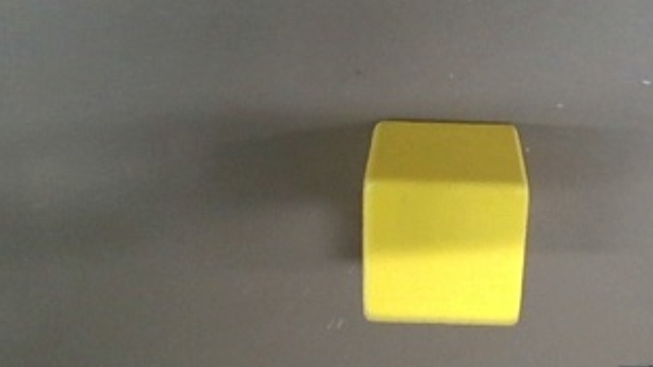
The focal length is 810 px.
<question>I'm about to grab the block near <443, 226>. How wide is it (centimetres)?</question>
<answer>Around 5 centimetres</answer>
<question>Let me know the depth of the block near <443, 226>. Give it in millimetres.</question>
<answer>Around 252 millimetres</answer>
